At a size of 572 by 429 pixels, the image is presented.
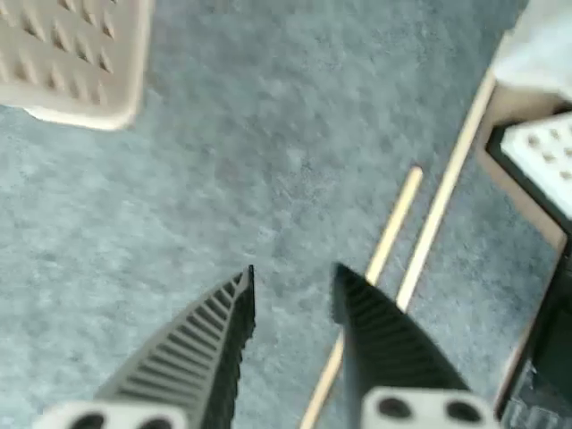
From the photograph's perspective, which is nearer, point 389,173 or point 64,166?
point 389,173

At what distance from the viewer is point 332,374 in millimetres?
214

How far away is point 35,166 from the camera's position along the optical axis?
0.741ft

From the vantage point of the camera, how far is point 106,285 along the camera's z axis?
22.6 cm

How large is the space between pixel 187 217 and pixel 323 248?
0.074 metres

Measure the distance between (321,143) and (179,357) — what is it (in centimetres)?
14.1

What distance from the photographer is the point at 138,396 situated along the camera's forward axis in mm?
79

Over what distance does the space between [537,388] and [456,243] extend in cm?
8.3

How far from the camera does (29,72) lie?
19.2 cm

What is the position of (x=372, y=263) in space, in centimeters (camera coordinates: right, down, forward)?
(4.5, 2.4, 20.6)

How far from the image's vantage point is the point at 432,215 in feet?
0.659

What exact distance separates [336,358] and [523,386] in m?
0.093

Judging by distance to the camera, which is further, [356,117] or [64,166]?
[64,166]

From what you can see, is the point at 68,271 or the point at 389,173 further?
the point at 68,271

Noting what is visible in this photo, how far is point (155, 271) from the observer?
22.2 cm

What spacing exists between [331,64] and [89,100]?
0.130 metres

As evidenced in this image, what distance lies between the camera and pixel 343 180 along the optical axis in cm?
20.5

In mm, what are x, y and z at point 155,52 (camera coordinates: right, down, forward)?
(-68, -86, 212)

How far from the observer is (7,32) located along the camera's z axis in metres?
0.169

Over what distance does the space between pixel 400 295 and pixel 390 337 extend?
0.385ft

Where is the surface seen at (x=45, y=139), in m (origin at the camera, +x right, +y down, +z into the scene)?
(-0.132, -0.042, 0.223)
